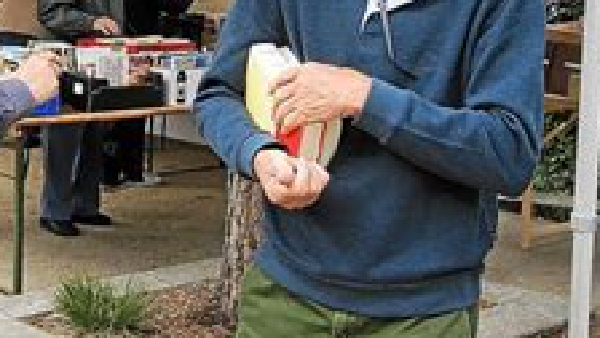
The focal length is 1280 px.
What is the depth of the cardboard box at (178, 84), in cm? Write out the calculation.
Edge pixels: (153, 72), (203, 72)
True span ~ 23.2 cm
Span in pixels = 203 - 153 = 50 px
Depth = focal length * true span / span in pixels = 1280 * 23.2 / 50 = 593.9 cm
